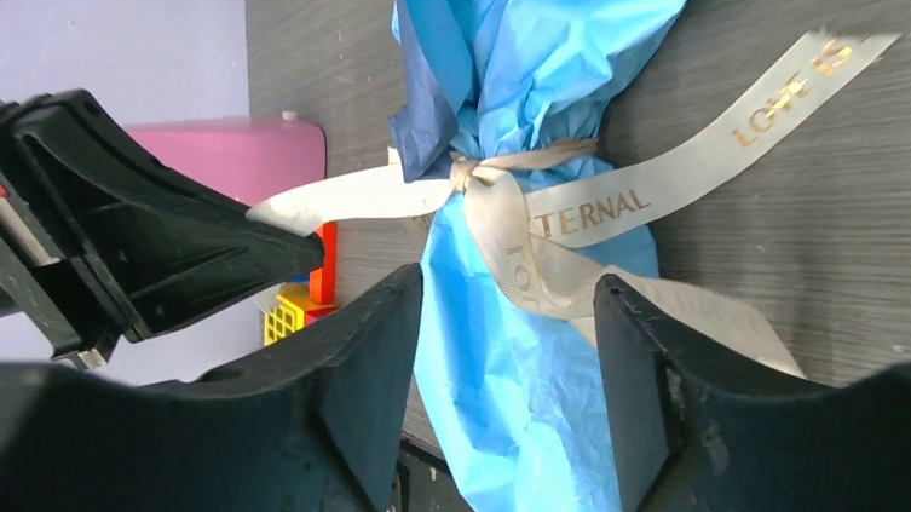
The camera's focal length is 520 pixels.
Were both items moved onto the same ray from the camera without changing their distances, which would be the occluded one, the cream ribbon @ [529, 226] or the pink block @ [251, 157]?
the pink block

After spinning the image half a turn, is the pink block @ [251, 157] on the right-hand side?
yes

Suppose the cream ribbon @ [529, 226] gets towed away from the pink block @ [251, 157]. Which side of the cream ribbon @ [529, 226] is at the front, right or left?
right

